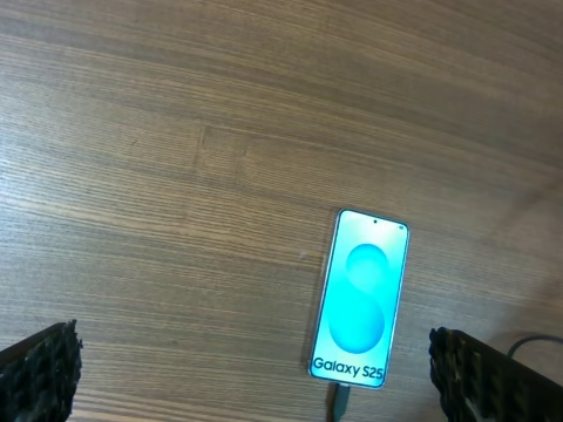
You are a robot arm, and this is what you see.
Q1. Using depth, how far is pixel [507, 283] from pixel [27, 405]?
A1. Approximately 16.4 inches

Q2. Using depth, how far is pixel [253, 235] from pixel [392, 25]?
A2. Approximately 10.0 inches

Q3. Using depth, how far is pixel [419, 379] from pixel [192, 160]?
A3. Approximately 11.0 inches

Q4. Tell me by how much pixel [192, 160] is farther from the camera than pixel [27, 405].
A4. Approximately 9.4 inches

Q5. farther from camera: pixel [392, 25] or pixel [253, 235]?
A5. Pixel [392, 25]

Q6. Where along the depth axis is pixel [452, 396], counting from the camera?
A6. Approximately 3.7 inches

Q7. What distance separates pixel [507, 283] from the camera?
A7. Approximately 15.2 inches

